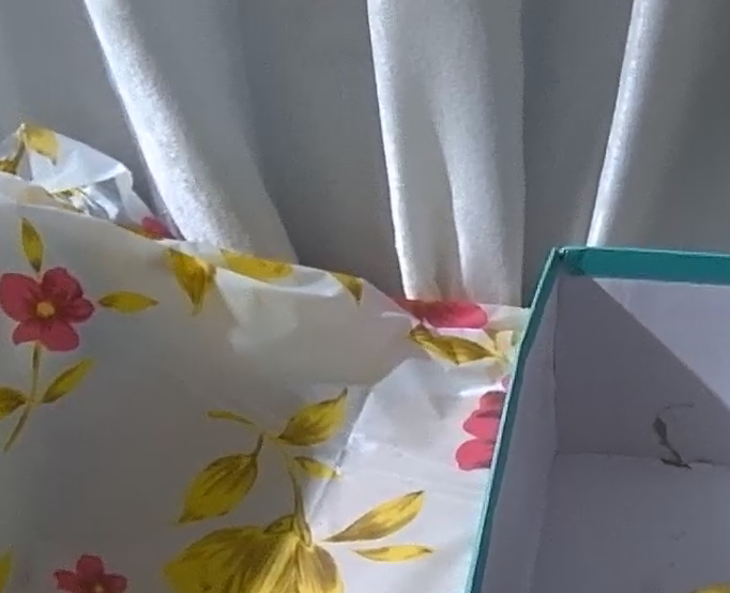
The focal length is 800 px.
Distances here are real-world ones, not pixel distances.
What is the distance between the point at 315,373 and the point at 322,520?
0.073 metres

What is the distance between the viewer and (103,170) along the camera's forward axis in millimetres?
456

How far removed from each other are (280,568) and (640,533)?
5.98 inches

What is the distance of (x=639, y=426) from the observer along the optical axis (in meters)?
0.330

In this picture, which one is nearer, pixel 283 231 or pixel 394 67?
pixel 394 67

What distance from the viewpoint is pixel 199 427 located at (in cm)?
35.6

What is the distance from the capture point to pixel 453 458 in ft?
1.177

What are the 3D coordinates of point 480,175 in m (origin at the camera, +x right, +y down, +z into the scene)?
(0.055, -0.060, 0.389)

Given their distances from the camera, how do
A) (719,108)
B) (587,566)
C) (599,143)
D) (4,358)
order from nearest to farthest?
(587,566) → (4,358) → (719,108) → (599,143)

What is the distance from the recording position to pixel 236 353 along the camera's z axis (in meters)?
0.370

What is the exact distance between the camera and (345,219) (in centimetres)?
46.9

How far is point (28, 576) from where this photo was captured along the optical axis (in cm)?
29.7

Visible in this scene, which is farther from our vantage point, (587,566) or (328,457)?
(328,457)

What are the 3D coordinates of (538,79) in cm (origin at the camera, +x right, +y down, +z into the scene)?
(8.0, -10.7, 37.4)

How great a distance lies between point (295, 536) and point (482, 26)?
0.785 ft

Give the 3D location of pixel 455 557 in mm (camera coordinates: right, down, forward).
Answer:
(35, 105, 310)

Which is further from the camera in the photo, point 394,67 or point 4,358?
point 394,67

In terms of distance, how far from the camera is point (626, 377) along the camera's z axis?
0.319m

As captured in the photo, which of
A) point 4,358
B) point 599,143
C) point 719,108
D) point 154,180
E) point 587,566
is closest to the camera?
point 587,566

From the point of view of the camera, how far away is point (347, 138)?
1.448 feet

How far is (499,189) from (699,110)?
0.346 feet

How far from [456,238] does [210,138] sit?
14.3 centimetres

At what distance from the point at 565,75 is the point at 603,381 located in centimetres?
15.2
